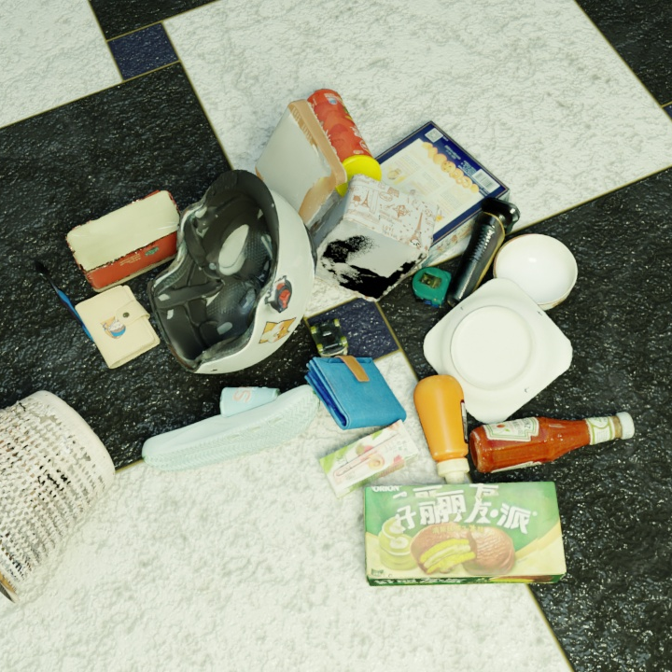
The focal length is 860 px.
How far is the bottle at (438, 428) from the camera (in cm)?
111.6
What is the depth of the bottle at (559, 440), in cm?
110.2
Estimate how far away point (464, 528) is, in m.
1.022
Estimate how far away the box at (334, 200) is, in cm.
116.7
